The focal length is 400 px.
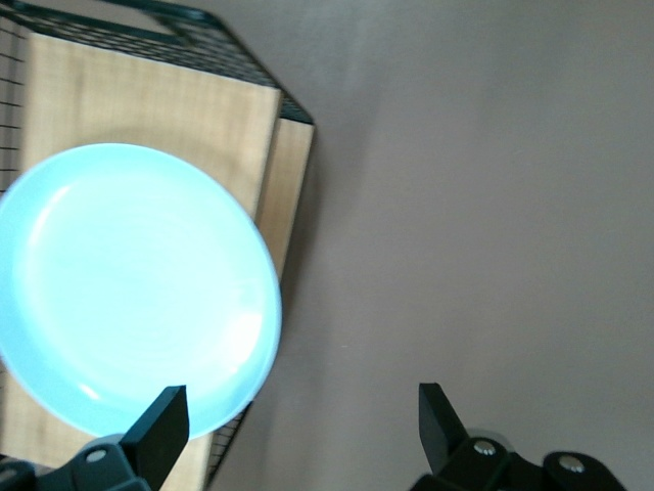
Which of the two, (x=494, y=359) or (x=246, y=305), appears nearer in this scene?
(x=246, y=305)

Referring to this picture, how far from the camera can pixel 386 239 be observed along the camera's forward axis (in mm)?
388

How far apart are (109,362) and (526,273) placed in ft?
1.19

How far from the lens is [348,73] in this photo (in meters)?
0.36

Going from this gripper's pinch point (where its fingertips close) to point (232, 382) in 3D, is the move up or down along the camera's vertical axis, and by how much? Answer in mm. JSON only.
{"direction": "down", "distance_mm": 23}

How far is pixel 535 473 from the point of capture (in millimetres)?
100

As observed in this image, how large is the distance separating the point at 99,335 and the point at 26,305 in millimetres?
50

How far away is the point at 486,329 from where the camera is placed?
0.40 metres

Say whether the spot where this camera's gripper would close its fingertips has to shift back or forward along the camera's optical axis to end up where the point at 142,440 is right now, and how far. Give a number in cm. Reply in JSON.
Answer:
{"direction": "back", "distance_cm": 5.0}

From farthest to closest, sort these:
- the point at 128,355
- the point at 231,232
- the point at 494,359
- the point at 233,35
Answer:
the point at 494,359 > the point at 128,355 > the point at 231,232 > the point at 233,35

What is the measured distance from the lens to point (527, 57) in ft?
1.14

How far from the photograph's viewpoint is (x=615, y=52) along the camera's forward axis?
0.34 meters

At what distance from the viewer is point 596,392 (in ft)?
1.30

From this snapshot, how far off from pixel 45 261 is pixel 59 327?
0.04 m

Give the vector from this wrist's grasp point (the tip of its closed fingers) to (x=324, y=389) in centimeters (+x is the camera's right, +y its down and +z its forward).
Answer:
(0.5, 9.2, 25.9)

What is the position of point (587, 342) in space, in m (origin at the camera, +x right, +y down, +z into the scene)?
(0.256, 0.094, 0.389)

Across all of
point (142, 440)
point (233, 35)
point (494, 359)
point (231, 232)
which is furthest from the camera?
point (494, 359)

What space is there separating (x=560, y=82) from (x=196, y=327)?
36.4 cm

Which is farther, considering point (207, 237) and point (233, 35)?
point (207, 237)

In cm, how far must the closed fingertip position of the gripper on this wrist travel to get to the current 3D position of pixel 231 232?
10.3

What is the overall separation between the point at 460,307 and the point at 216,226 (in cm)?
26.6

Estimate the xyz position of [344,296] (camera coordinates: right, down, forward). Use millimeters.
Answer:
(15, 50, 402)

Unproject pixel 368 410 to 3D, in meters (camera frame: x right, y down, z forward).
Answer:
(0.042, 0.176, 0.424)

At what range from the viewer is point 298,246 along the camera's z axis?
397 millimetres

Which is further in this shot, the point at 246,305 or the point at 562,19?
the point at 562,19

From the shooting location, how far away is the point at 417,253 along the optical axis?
388 millimetres

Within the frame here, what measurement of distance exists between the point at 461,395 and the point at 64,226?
384 millimetres
